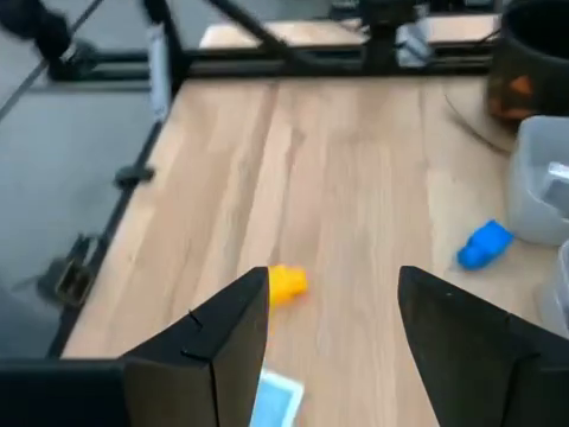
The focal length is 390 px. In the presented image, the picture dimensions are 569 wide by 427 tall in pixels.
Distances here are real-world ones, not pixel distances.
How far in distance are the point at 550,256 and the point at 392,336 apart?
21.1 cm

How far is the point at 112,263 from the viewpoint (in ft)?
1.644

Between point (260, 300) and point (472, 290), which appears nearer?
point (260, 300)

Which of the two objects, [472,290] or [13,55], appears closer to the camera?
[472,290]

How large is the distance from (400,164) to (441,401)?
48.9 cm

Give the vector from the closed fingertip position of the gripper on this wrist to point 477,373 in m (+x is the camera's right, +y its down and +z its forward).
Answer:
(0.021, 0.009, -0.042)

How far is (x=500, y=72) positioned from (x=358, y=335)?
0.382 meters

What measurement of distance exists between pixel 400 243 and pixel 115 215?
392 mm

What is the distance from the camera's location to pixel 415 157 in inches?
21.31

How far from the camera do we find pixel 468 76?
0.628 metres

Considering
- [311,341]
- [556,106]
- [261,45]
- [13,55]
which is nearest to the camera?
[311,341]

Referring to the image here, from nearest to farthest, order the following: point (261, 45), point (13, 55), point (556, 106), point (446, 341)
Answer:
point (446, 341) < point (556, 106) < point (261, 45) < point (13, 55)

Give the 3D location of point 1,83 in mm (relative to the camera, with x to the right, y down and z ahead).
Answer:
(-1712, -787, 2351)

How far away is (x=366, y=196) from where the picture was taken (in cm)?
51.2

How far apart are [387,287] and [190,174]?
0.327 meters

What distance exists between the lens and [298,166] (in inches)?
22.01

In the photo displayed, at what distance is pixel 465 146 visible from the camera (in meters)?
0.541

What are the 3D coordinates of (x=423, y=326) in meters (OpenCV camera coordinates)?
(0.032, 0.026, 0.087)

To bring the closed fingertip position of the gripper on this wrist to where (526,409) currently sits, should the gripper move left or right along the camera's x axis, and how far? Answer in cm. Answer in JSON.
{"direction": "right", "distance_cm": 2.2}

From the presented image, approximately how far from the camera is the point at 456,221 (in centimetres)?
47.2

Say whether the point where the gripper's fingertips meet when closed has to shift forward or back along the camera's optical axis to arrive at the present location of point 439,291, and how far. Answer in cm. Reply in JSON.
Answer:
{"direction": "back", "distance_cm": 2.5}

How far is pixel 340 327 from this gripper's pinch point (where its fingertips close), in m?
0.327

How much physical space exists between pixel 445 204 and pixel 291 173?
0.214 meters

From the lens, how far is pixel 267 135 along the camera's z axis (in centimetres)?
60.4

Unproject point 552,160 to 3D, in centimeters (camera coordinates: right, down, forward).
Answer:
(35.2, -6.9, 48.7)

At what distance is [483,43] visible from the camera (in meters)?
0.645

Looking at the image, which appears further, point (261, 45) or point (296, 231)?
point (261, 45)
